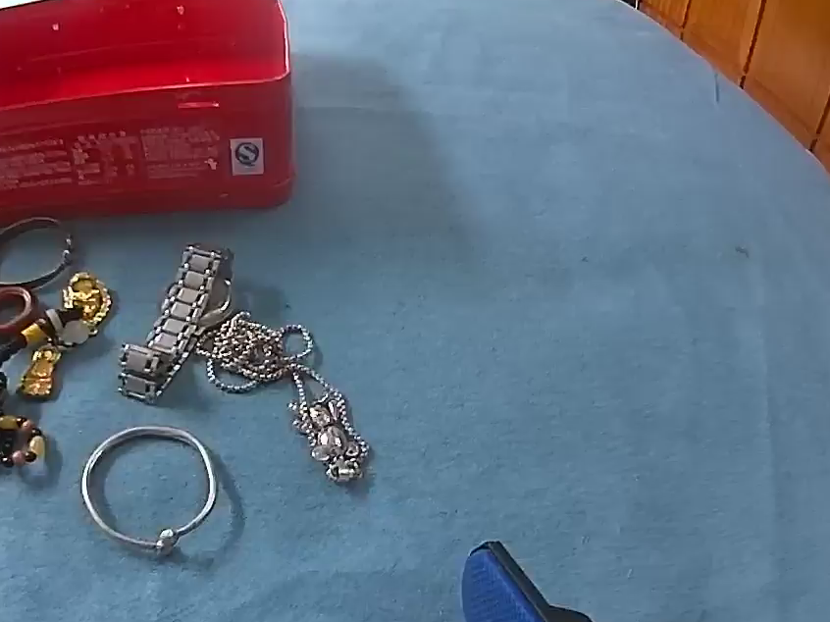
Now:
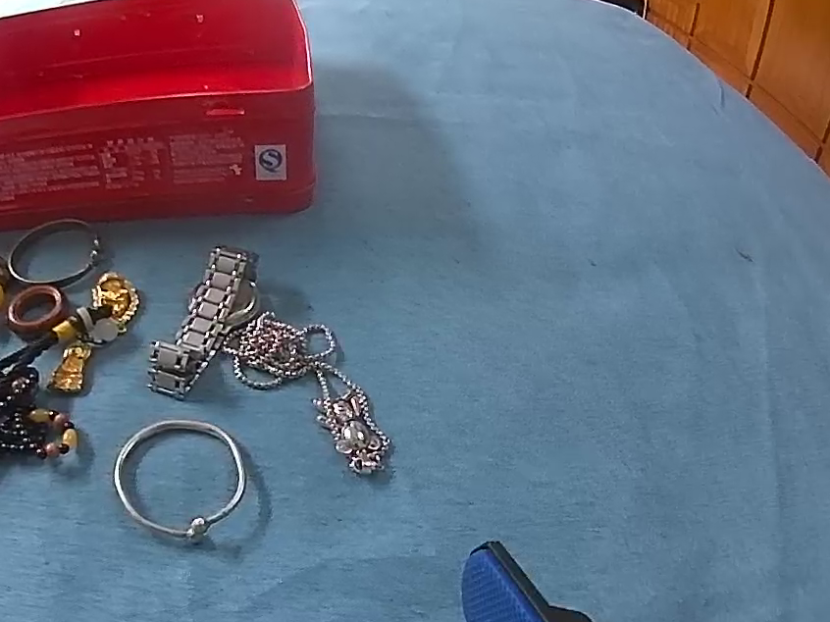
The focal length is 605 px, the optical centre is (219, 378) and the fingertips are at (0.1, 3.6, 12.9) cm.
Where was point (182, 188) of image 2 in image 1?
[157, 184]
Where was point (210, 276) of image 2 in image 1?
[183, 275]
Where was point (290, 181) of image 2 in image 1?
[268, 176]
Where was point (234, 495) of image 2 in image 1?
[206, 505]
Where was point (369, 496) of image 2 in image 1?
[347, 507]
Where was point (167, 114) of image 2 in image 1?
[141, 107]
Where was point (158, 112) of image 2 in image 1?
[132, 106]
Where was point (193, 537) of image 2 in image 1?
[163, 549]
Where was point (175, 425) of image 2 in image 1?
[145, 431]
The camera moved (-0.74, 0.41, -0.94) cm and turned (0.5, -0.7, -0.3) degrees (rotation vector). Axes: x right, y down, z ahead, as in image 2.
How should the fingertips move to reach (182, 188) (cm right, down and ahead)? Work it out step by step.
Same point in image 1: (157, 184)
Lens distortion: too large to triangulate
Depth ≈ 29.4 cm
Right of the camera ≈ -1.8 cm
Down from the camera ≈ -9.5 cm
From the fingertips = (right, down, depth) − fingertips = (-1.8, -9.5, 29.4) − (0.1, 3.6, 12.9) = (-1.9, -13.1, 16.5) cm
If I closed now, would that point be between the fingertips? no
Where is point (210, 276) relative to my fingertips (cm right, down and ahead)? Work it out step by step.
Same point in image 1: (183, 275)
Lens distortion: small
Corrected for the turn = (183, 275) rotated by (-0.5, 0.7, 0.3) degrees = (191, 280)
Parallax in x = 191 − 210 = -19 px
Pixels from centre = 191 − 219 = -28 px
Depth = (focal length × move right − pixels from centre × move ahead) / parallax = (605 × (-0.74) − (-28) × (-0.94)) / (-19) = (-447.7 − 26.32) / (-19) = -474.02 / (-19) = 24.9 cm
Right of the camera = (x − centre x) × depth / focal length = (210 − 219) × 24.9 / 605 = -0.4 cm
Down from the camera = (y − centre y) × depth / focal length = (276 − 378) × 24.9 / 605 = -4.2 cm
From the fingertips = (right, down, depth) − fingertips = (-0.4, -4.2, 24.9) − (0.1, 3.6, 12.9) = (-0.5, -7.8, 12.0) cm
If I closed now, would that point be between the fingertips? no
